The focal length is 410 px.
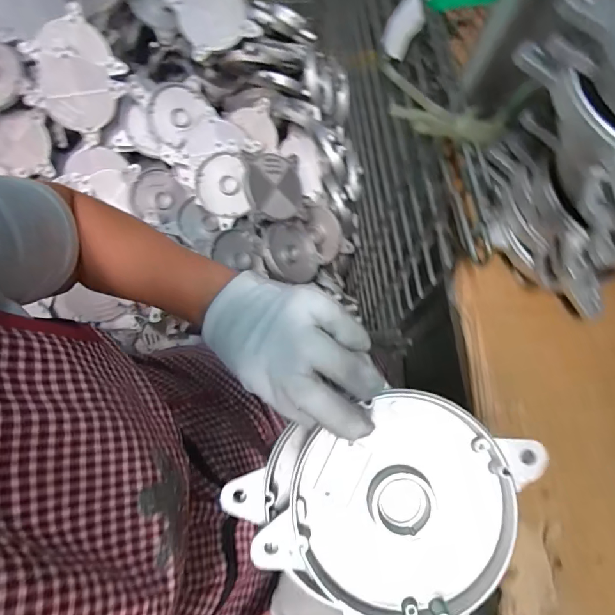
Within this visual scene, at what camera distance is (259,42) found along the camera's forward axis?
2.937 feet

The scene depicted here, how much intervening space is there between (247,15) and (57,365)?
3.051 feet

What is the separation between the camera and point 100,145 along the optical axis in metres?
0.88

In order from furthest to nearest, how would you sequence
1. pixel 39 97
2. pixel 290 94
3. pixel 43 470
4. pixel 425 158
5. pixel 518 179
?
pixel 290 94, pixel 39 97, pixel 425 158, pixel 518 179, pixel 43 470

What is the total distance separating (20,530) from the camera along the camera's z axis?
20.2 cm

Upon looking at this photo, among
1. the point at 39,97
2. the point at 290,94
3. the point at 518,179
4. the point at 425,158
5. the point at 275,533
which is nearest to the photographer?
the point at 275,533

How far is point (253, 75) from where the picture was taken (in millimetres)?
924

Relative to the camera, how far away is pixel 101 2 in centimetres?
83.1

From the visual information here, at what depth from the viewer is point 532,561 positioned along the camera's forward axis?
0.35m

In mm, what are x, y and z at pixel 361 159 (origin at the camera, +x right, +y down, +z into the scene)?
(117, -319, 884)

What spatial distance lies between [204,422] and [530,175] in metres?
0.40

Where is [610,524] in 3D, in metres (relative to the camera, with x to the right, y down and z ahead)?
(0.270, 0.193, 0.365)

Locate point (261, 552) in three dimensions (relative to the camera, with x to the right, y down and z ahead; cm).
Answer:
(-2.9, 15.5, 26.0)

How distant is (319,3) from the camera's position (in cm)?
113.5

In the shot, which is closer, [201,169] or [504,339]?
[504,339]

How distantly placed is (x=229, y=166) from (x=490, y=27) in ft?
1.96

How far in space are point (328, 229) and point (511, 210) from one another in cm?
56.9

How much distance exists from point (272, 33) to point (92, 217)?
799 mm

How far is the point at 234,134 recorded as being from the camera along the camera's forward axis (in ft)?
2.93

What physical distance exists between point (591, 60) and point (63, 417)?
38.9 centimetres

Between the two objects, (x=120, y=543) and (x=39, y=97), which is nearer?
(x=120, y=543)

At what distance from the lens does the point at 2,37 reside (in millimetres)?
765

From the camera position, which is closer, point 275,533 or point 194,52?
point 275,533
